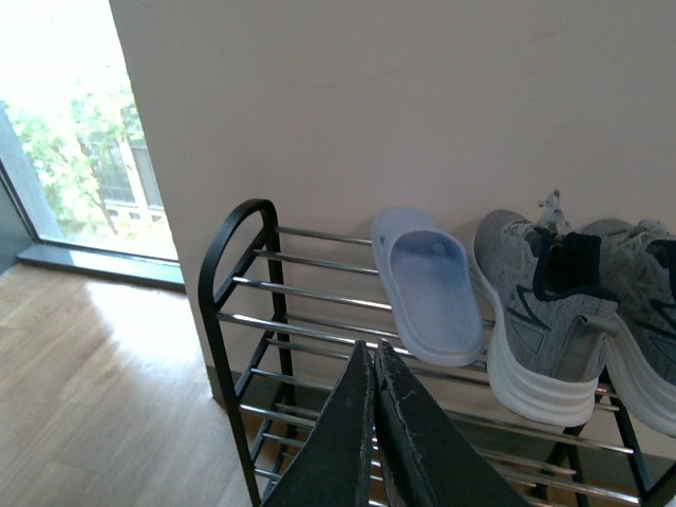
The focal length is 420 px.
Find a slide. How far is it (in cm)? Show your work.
Location: (428, 279)
Opposite edges: (386, 296), (470, 277)
Size in the image = √((470 − 386)² + (296 − 277)²) = 86 px
True size ≈ 8.6 cm
Depth = focal length × true size ÷ size in the image = 420 × 8.6 ÷ 86 = 42.0 cm
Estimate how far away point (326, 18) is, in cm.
43.2
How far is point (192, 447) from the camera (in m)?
0.867
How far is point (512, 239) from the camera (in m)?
0.384
